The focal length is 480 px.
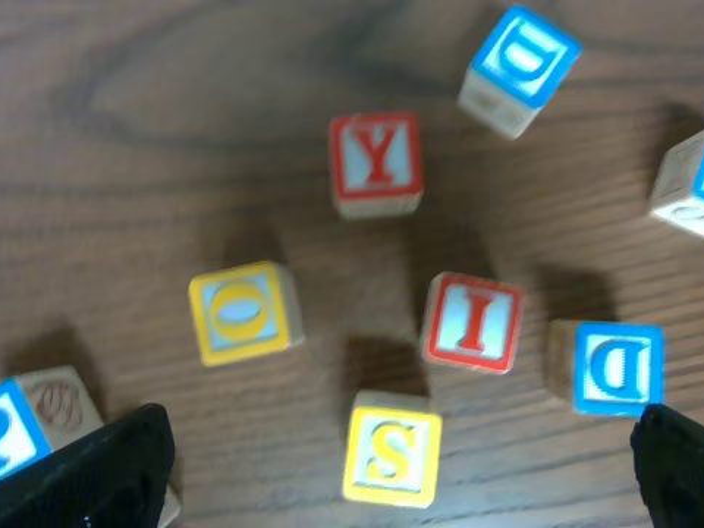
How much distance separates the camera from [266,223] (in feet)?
0.65

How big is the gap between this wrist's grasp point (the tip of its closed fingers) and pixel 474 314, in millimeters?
73

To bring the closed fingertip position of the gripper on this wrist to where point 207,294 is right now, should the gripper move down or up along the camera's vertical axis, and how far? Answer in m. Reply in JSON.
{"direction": "up", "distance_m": 0.024}

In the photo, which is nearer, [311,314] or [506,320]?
[506,320]

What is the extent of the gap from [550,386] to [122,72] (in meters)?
0.22

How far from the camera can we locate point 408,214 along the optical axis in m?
0.19

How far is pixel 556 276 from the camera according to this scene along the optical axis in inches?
7.34

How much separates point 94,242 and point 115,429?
0.14m

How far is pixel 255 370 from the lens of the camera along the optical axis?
192 millimetres

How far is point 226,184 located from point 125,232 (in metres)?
0.04

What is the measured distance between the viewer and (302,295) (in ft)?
0.63

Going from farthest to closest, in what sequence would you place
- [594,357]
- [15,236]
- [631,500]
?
1. [15,236]
2. [631,500]
3. [594,357]

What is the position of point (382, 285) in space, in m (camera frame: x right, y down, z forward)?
(0.013, 0.009, 0.191)

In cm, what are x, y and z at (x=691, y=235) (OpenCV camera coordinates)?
(14.1, -1.2, 18.3)

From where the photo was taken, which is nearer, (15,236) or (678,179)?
(678,179)

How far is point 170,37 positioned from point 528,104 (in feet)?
0.49

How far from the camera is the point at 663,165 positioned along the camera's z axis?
0.609 feet

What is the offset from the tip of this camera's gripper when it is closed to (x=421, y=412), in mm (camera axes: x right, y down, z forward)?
(15, 16, 63)

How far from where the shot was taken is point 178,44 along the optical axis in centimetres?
20.8

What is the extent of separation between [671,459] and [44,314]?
21.6 cm

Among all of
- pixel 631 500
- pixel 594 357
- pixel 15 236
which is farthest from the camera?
pixel 15 236

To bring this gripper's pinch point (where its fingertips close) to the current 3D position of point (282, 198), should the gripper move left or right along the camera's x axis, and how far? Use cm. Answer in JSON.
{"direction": "left", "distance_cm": 3.6}

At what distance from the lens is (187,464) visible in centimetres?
19.1

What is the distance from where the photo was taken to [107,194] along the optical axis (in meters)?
0.20

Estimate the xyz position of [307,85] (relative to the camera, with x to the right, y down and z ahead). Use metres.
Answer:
(-0.018, -0.074, 0.202)

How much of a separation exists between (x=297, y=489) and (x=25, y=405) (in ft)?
0.32
